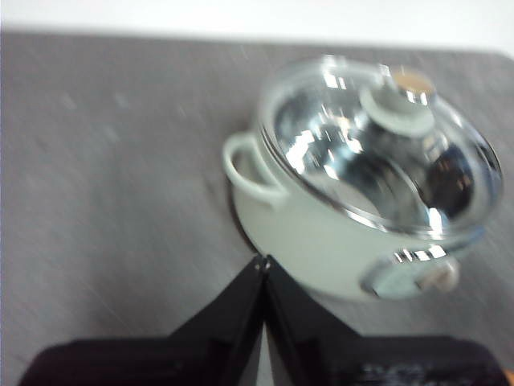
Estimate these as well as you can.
<question>For alignment with the pot at (321, 241), what lateral step should the arm take? Answer in a sentence.</question>
<answer>Centering the tool tip on the pot at (321, 241) calls for a sideways translation of 48 mm right.</answer>
<question>how far ahead of the gripper tips is the pot at (321, 241) along its axis
Answer in a sentence.</question>
<answer>Along where the gripper points, the separation between its tips and the pot at (321, 241) is 164 mm.</answer>
